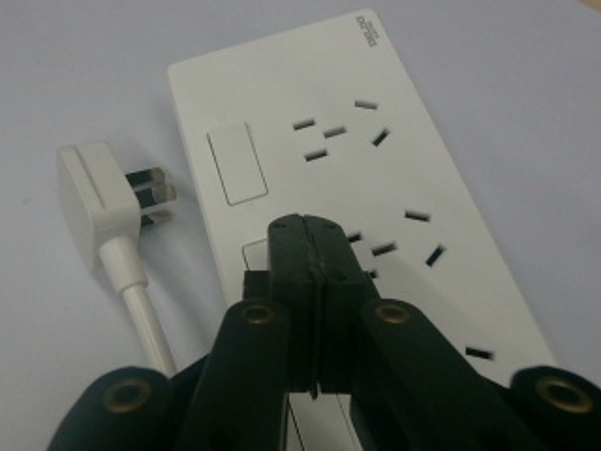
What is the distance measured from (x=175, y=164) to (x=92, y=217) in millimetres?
55

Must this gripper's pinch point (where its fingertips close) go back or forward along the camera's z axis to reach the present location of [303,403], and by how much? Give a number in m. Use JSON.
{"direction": "back", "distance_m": 0.021}

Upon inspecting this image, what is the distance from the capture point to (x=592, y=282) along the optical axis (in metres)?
0.153

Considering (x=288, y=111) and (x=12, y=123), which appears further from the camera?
(x=12, y=123)

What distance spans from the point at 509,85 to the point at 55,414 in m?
0.221

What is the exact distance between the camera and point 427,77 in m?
0.184

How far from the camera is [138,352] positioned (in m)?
0.143

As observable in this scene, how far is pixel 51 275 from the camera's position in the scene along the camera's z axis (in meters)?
0.151

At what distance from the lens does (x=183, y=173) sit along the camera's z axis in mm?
167

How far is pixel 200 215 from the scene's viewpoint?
6.29 inches

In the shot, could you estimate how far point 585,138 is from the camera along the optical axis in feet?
0.570

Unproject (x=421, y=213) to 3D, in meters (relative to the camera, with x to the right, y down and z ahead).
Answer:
(0.039, -0.004, 0.135)

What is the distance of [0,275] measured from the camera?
0.495ft

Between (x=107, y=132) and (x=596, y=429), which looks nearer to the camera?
(x=596, y=429)

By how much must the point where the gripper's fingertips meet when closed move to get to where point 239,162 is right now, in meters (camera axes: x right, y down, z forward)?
(-0.020, -0.028, 0.027)

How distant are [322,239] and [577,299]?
113 mm

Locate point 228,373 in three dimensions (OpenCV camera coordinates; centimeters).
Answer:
(-1.0, 2.1, 5.8)

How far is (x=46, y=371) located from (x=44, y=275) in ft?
0.119

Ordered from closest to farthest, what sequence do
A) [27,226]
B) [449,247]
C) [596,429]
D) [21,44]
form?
[596,429], [449,247], [27,226], [21,44]

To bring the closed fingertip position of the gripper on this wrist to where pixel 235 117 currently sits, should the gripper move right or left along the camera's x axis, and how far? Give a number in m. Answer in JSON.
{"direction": "left", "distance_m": 0.023}

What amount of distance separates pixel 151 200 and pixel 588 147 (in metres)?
0.172

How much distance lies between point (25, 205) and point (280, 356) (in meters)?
0.152

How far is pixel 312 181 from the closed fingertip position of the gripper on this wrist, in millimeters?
33

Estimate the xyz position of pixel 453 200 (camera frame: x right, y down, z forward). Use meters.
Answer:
(0.049, -0.008, 0.137)

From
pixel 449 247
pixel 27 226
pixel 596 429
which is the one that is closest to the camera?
pixel 596 429

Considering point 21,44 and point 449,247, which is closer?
point 449,247

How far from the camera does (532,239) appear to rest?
15.9 cm
